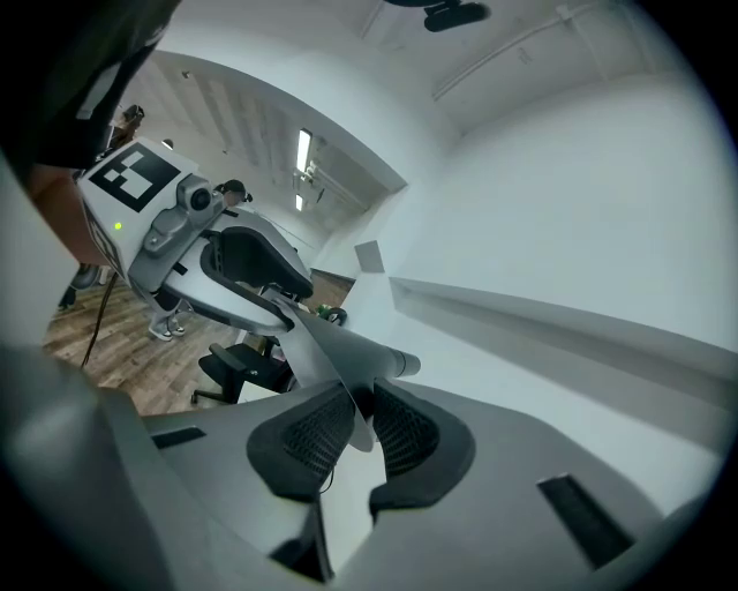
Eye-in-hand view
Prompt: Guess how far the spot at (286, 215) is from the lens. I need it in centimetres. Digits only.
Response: 570.4

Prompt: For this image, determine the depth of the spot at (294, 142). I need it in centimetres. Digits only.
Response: 302.0

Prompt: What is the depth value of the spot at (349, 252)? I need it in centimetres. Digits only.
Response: 243.9

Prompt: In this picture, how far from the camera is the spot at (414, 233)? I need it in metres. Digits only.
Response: 1.038

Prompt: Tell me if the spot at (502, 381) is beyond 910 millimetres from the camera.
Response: no

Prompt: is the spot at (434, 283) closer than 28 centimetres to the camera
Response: no

